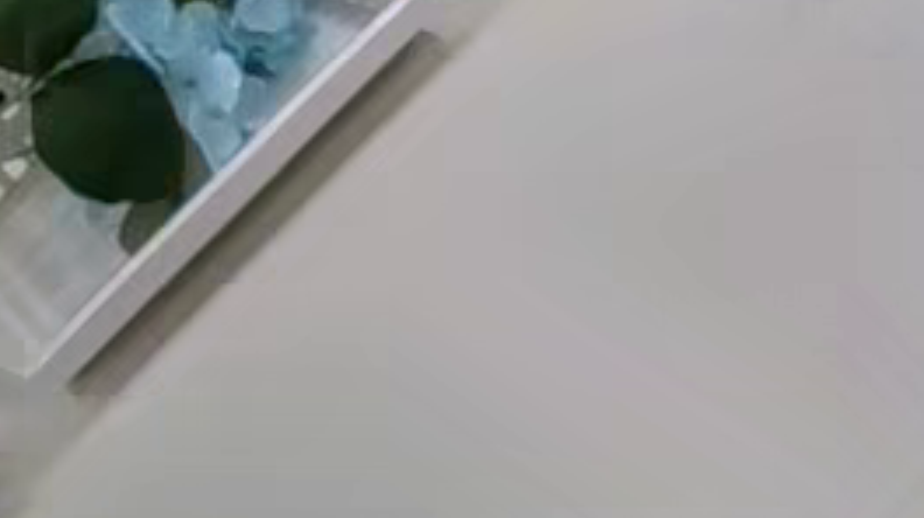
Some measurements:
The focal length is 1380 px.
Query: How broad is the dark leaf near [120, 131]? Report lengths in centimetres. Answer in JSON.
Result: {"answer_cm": 8.7}
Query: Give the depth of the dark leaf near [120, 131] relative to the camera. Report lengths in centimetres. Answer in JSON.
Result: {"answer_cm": 82.1}
